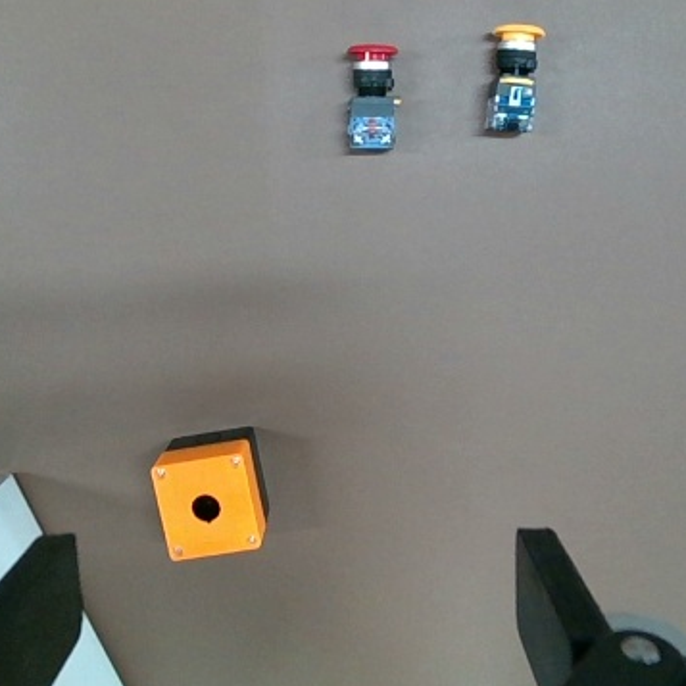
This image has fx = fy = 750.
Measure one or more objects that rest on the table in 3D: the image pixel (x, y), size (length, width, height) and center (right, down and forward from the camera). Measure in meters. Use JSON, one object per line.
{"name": "small blue toy figure", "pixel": [512, 102], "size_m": [0.080, 0.032, 0.034], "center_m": [0.127, -0.197, 0.542]}
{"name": "orange box", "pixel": [210, 490], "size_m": [0.084, 0.081, 0.063], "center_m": [-0.099, 0.113, 0.605]}

